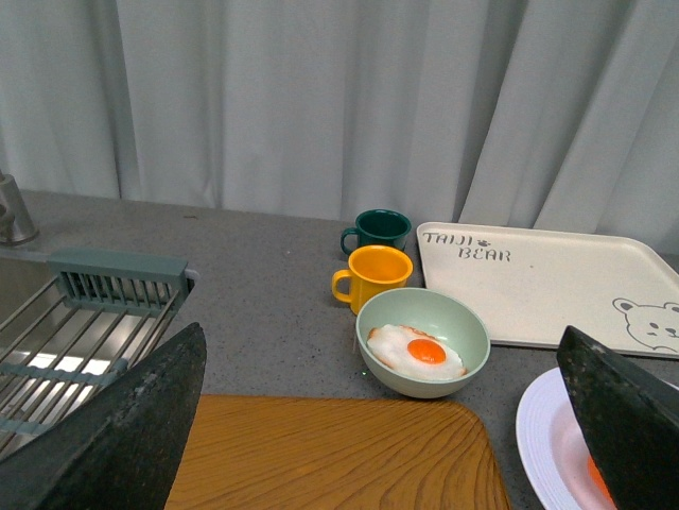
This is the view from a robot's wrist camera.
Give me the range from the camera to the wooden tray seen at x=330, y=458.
354 mm
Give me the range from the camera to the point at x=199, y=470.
339 mm
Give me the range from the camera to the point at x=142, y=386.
75 mm
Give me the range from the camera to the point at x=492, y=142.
619 mm
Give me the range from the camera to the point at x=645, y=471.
75 mm
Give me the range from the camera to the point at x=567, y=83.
580 mm
